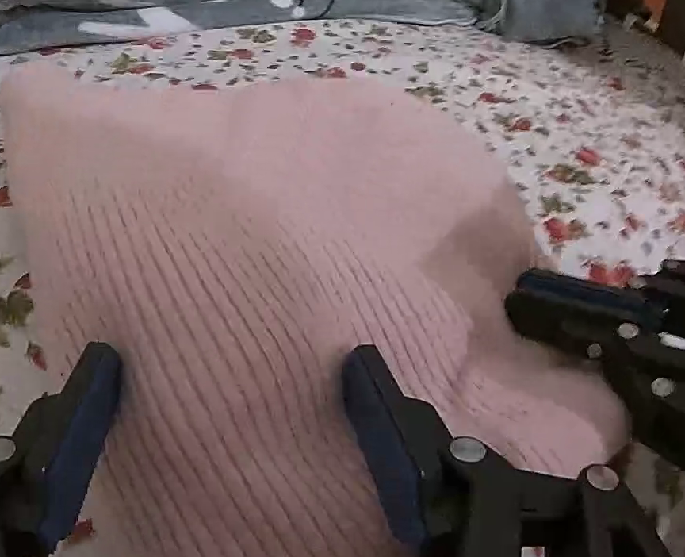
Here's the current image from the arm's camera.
Locate the pink ribbed knit garment with one point.
Answer:
(239, 253)
